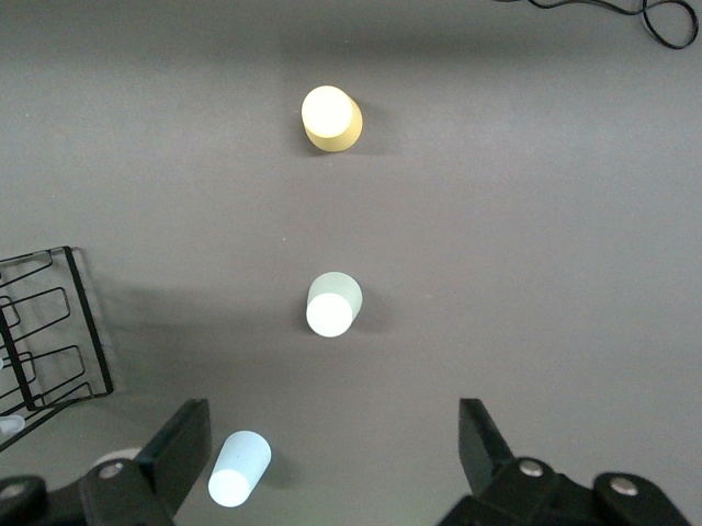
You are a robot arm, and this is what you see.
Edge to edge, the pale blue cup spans 7 centimetres.
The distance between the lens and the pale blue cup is 57 centimetres.
